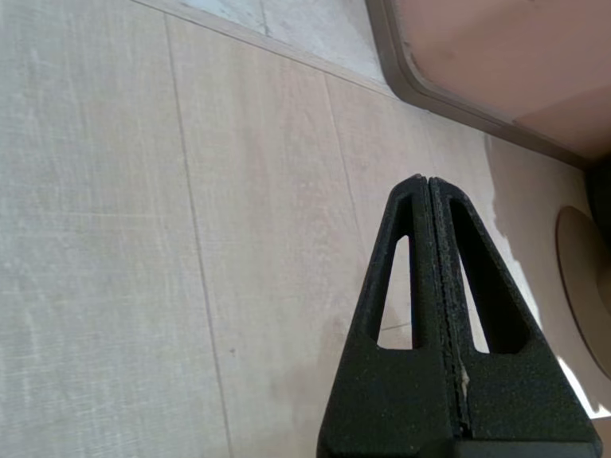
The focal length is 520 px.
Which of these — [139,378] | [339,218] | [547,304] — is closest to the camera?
[139,378]

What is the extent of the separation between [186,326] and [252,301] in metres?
0.066

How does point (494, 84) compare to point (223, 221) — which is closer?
point (223, 221)

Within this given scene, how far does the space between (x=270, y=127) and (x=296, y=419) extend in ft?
0.883

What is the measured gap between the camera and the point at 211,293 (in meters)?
0.426

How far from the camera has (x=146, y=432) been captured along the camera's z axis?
353mm

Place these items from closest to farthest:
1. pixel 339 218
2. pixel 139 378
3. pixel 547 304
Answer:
pixel 139 378 < pixel 339 218 < pixel 547 304

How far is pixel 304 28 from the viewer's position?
58.8 cm

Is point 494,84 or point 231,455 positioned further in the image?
point 494,84

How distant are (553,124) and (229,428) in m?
0.775

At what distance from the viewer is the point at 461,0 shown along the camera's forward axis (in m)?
0.619

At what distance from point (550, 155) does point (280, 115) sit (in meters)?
0.694

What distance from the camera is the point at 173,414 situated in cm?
36.9

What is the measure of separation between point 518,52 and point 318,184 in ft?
1.231

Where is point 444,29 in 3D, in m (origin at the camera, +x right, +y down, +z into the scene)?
(0.180, -0.259, 0.645)

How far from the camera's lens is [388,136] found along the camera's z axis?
0.634 metres

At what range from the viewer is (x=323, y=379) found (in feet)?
1.542

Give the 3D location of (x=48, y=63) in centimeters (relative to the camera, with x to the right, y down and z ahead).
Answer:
(-17.9, -11.7, 38.7)

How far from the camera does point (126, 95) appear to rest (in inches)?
16.49

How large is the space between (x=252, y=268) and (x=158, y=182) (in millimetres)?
105

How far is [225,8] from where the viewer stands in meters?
0.514

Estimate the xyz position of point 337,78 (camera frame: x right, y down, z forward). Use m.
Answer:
(0.038, -0.176, 0.600)

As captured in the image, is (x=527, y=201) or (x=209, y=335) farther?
(x=527, y=201)
